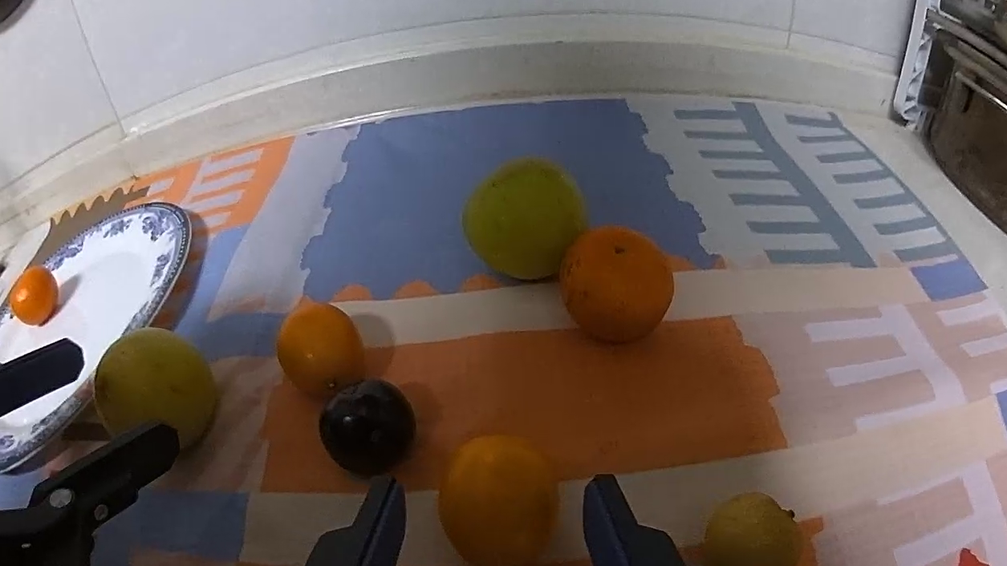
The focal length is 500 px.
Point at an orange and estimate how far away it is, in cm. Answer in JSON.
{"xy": [497, 499], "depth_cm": 11.7}
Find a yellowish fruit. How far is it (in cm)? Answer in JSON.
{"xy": [756, 543], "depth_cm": 10.6}
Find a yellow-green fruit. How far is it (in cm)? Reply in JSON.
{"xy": [154, 376], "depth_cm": 13.7}
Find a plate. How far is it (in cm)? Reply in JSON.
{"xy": [114, 271], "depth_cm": 24.6}
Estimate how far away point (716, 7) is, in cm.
27.9
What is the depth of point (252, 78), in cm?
31.0
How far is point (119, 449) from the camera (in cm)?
10.7
